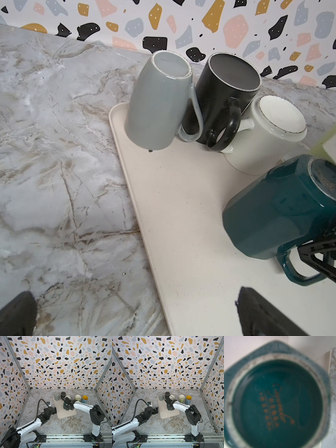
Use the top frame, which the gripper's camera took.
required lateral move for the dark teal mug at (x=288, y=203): right
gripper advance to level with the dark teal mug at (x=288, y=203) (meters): 0.094
